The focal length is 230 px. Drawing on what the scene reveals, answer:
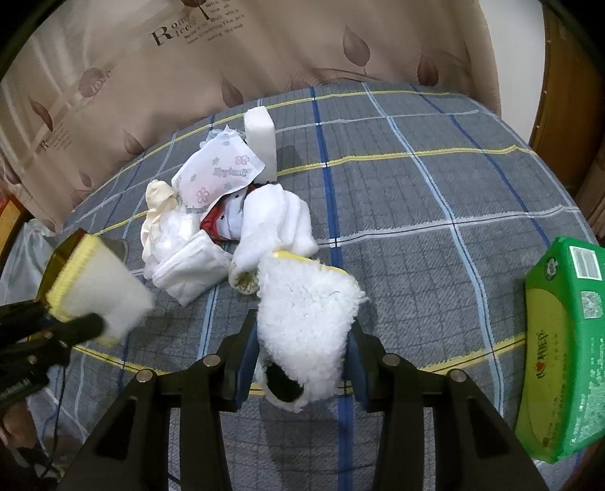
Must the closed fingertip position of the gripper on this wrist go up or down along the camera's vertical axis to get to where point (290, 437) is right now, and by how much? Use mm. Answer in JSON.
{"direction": "down", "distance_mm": 73}

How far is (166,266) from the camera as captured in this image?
0.159 meters

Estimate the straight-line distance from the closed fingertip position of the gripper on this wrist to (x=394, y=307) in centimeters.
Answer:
6.1

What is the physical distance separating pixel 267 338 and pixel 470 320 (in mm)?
131

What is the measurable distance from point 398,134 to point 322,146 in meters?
0.101

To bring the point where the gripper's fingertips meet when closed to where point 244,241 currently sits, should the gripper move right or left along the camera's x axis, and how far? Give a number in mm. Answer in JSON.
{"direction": "left", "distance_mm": 38}

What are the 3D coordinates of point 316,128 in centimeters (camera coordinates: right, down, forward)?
(2.2, -18.1, 29.4)

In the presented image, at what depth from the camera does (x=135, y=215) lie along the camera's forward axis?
303mm

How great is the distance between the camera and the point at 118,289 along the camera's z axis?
0.396 feet

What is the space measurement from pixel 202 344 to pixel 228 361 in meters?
0.101

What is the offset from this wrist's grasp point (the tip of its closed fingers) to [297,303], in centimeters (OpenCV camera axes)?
(-0.3, -1.7, -3.1)

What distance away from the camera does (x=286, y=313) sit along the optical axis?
9.8 centimetres

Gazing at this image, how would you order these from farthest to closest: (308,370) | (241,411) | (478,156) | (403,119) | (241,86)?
(241,86) → (403,119) → (478,156) → (241,411) → (308,370)

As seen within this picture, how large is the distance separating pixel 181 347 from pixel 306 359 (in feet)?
0.418

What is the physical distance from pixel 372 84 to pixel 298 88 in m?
0.150

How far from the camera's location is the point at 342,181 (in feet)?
0.725

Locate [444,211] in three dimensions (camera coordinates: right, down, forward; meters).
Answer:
(0.125, -0.039, 0.172)

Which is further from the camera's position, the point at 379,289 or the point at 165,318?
the point at 165,318

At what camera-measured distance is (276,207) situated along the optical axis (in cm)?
16.1

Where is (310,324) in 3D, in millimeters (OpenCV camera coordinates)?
(4, 28, 93)

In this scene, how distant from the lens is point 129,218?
305 mm

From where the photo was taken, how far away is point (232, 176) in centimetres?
19.2

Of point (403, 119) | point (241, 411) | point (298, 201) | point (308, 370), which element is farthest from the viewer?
point (403, 119)

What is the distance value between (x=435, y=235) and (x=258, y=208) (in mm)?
139

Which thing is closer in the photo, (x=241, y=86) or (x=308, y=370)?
(x=308, y=370)

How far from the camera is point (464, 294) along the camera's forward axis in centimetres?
13.1

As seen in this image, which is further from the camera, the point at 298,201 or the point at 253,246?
the point at 298,201
